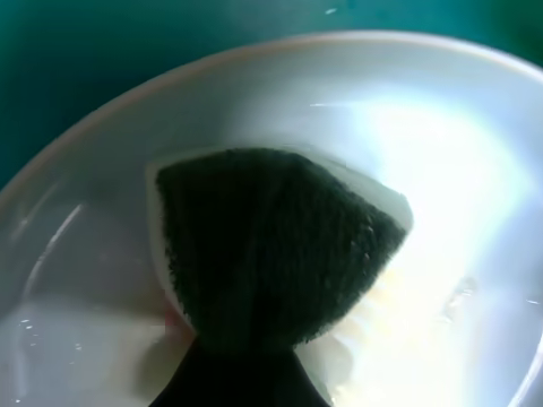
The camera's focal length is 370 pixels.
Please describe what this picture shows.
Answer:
A dark gripper at the bottom edge is at a sponge with a dark green face and a pale layer, above a shiny white plate on a teal surface.
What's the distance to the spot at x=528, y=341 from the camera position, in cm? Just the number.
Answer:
12.4
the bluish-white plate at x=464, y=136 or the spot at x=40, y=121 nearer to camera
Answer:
spot at x=40, y=121
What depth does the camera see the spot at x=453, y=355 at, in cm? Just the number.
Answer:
12.0
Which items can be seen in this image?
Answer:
A green-and-white sponge, a white plate, a teal surface and part of a dark gripper are visible.
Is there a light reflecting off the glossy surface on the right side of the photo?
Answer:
Yes, a bright reflection is visible there.
